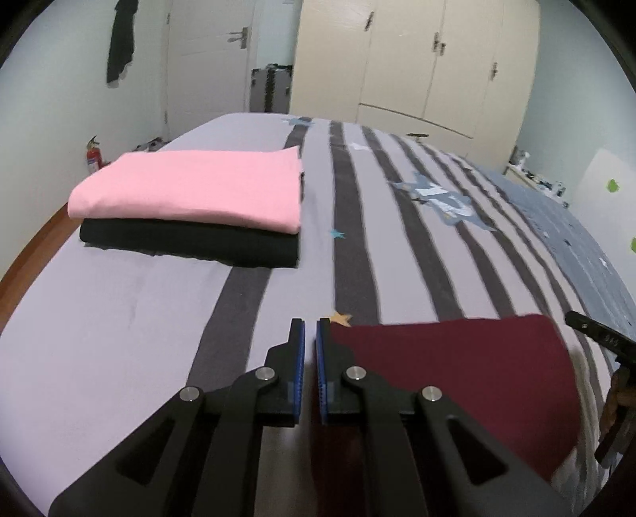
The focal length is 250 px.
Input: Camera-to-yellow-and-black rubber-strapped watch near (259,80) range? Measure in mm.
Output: I can't tell, because I don't see any yellow-and-black rubber-strapped watch.
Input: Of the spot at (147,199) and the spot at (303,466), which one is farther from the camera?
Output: The spot at (147,199) is farther.
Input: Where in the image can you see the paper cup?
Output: I can't tell, because I don't see any paper cup.
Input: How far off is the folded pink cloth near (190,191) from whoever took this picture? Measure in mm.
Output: The folded pink cloth near (190,191) sits about 219 millimeters away.
